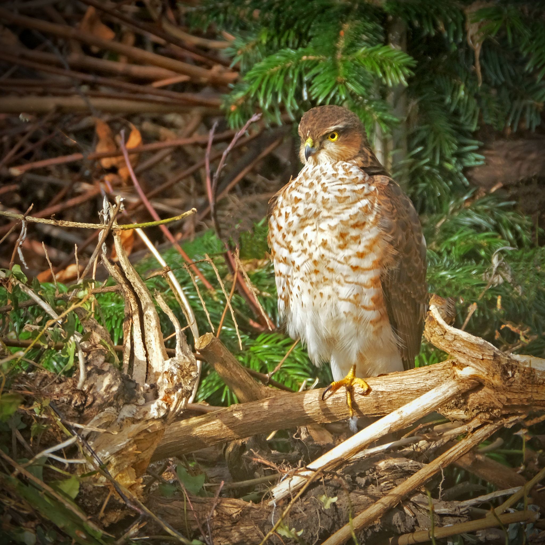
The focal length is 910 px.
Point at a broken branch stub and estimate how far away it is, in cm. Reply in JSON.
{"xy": [146, 378], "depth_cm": 85.8}
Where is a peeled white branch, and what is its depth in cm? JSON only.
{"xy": [380, 430], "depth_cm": 84.9}
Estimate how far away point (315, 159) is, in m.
1.032
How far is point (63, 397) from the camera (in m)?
0.819
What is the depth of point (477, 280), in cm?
108.7
